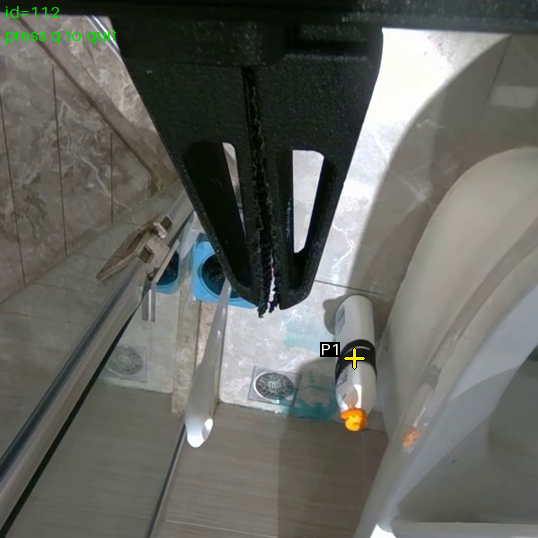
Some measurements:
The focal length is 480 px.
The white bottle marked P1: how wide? 5.8 centimeters
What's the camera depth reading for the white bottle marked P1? 68.8 centimeters
